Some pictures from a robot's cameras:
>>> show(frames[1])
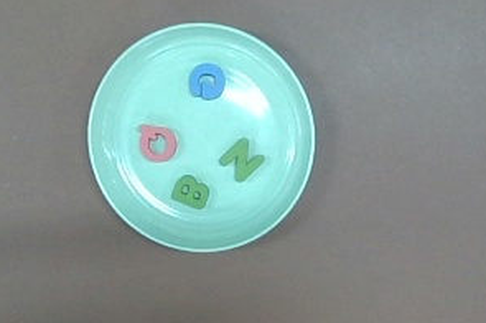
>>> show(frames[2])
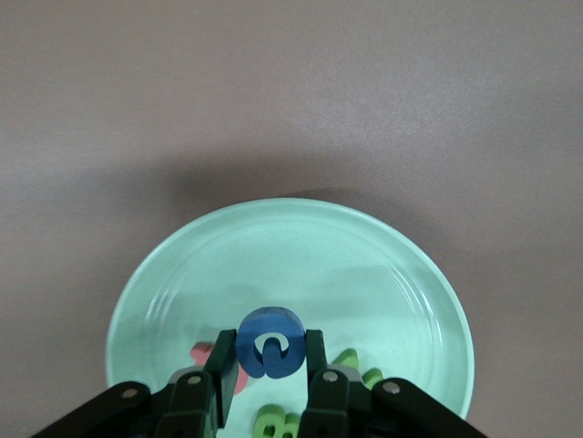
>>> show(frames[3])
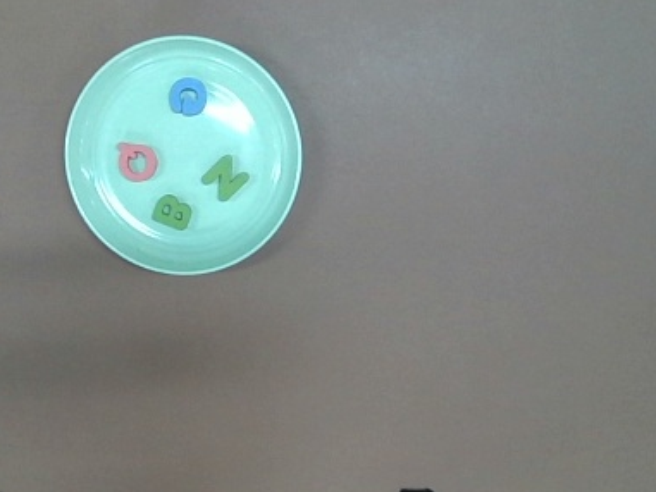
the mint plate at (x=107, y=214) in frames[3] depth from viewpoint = 22.7 inches
